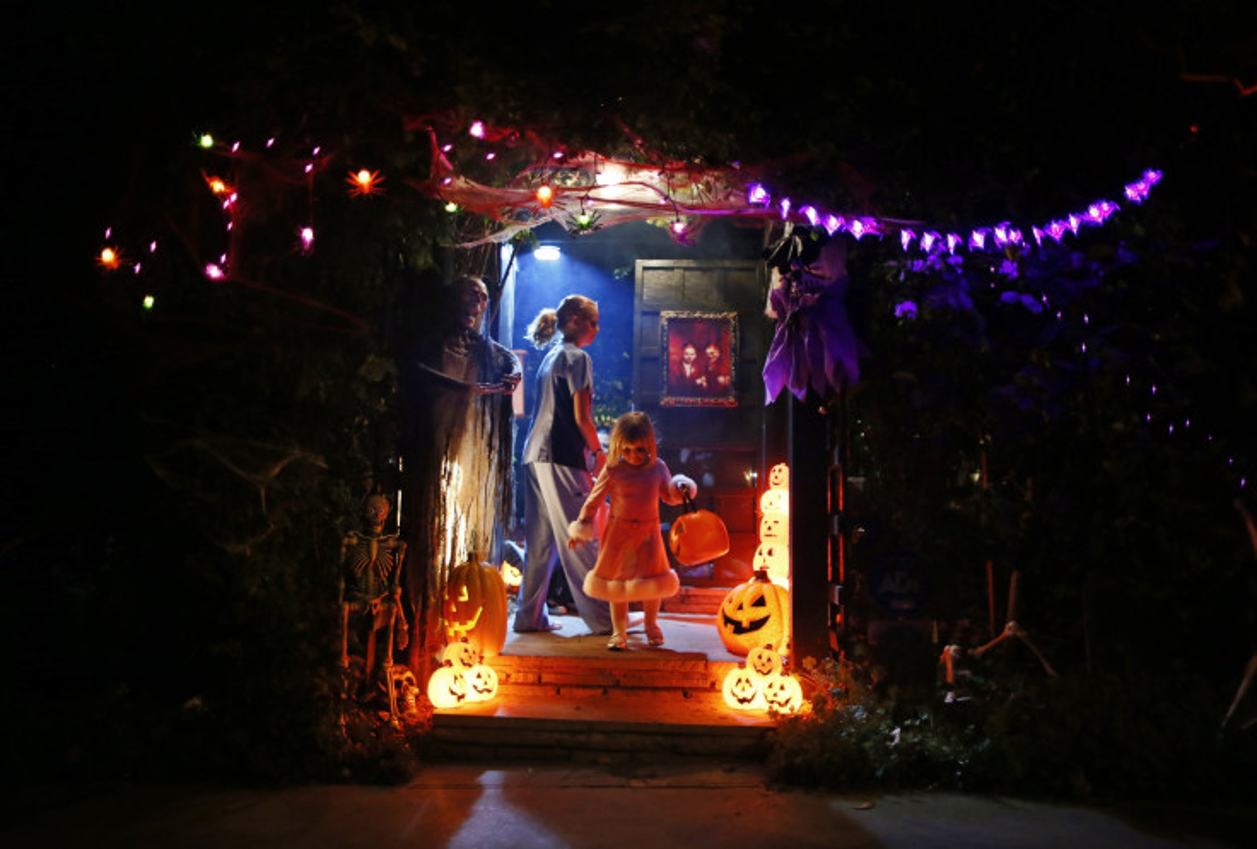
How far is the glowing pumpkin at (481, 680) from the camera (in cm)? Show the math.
Opposite edges: (480, 663), (480, 702)
Physical size: about 28.3 cm
Size in pixels = 702 - 663 = 39 px
Focal length: about 870 px
Depth = focal length * physical size / size in pixels = 870 * 28.3 / 39 = 631.3 cm
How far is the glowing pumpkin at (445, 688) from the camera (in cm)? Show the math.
Opposite edges: (445, 666), (445, 709)
Physical size: about 31.2 cm
Size in pixels = 709 - 666 = 43 px
Depth = focal length * physical size / size in pixels = 870 * 31.2 / 43 = 631.3 cm
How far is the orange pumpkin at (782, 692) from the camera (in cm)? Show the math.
Opposite edges: (762, 694), (803, 694)
Physical size: about 29.6 cm
Size in pixels = 803 - 762 = 41 px
Depth = focal length * physical size / size in pixels = 870 * 29.6 / 41 = 628.1 cm
